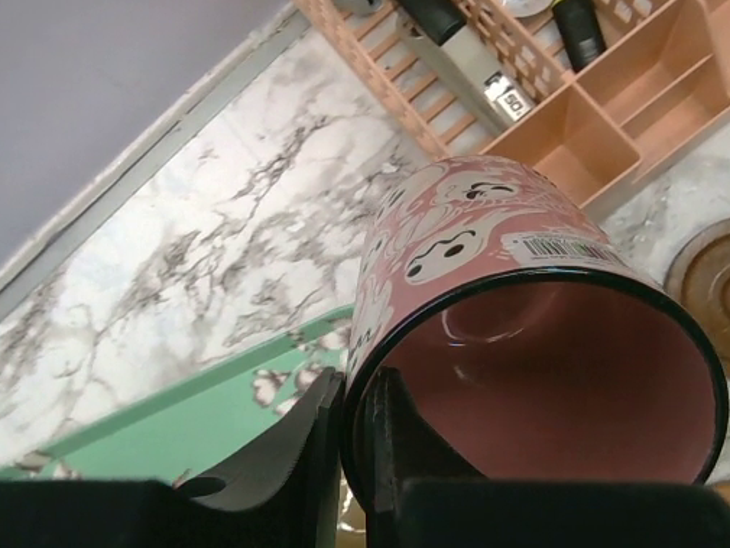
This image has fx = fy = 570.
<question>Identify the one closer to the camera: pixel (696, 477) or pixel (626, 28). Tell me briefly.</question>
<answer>Pixel (696, 477) is closest.</answer>
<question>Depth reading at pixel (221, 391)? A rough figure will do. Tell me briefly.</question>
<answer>0.45 m, roughly.</answer>
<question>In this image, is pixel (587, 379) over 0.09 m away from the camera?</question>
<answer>Yes.</answer>
